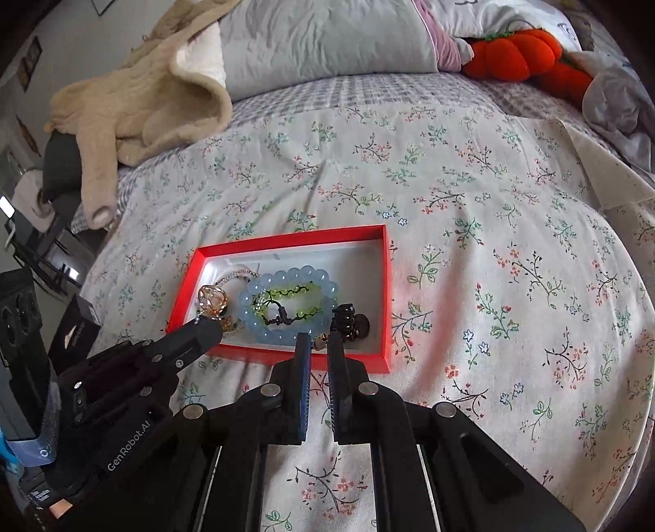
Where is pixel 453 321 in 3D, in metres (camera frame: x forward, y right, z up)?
(0.172, 0.102, -0.034)

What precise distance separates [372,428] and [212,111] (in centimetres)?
62.8

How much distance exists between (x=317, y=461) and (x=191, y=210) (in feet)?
1.304

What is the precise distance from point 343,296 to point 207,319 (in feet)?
0.299

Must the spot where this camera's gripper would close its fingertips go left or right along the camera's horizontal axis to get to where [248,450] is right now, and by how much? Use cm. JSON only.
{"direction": "left", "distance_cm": 2.0}

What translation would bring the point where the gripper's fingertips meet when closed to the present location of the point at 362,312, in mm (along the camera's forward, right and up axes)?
(29, 26, 13)

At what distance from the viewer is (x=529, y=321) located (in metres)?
0.151

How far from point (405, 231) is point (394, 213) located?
0.087 ft

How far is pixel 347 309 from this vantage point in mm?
149

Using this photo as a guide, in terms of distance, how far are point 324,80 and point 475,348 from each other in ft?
2.233

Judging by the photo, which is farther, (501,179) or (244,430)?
(501,179)

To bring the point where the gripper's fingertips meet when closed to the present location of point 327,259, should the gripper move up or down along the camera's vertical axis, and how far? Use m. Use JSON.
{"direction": "up", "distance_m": 0.049}

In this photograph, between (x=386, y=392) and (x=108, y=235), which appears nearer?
(x=386, y=392)

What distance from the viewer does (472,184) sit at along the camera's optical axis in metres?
0.250

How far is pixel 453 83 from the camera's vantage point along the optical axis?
14.93 inches

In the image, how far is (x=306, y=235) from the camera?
19.0 cm

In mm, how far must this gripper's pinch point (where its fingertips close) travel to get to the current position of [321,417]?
75

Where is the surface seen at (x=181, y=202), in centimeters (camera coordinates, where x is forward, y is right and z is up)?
(41.3, -26.6, 14.1)

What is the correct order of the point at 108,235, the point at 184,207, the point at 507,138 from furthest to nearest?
the point at 108,235 > the point at 184,207 > the point at 507,138

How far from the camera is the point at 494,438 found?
0.389ft

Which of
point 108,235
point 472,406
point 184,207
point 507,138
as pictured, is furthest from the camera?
point 108,235

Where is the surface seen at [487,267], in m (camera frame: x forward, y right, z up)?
(0.186, 0.147, 0.008)

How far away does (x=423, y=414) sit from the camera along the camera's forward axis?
69 millimetres

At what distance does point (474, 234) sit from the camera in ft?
0.660

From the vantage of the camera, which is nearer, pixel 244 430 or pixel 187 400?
pixel 244 430

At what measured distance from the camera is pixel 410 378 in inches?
6.41

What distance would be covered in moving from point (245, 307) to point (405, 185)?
22.3 cm
